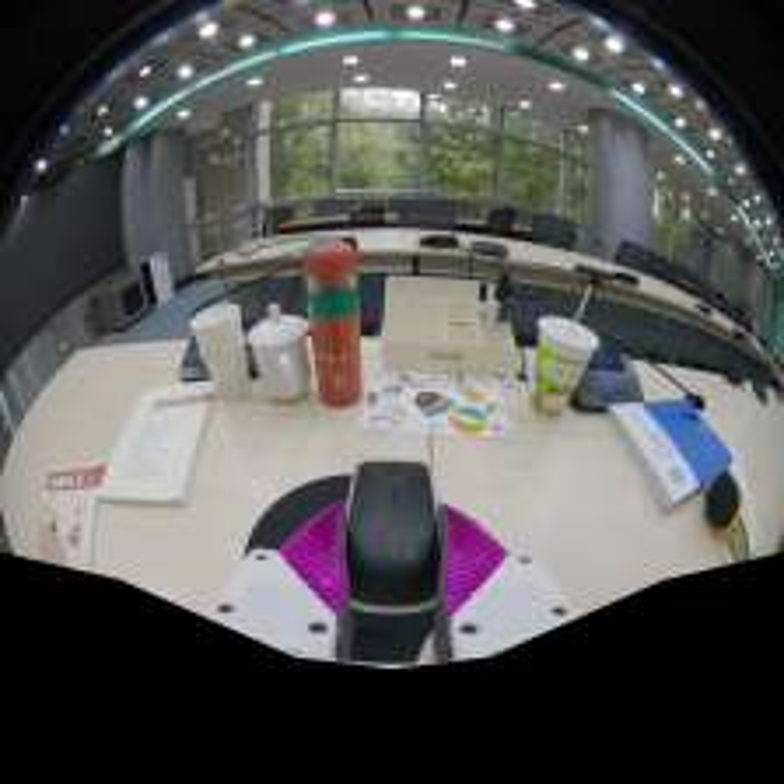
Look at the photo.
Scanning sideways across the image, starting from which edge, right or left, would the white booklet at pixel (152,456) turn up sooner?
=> left
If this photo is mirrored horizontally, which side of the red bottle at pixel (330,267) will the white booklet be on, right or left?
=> right
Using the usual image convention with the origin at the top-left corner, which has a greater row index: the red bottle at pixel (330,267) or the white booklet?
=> the white booklet
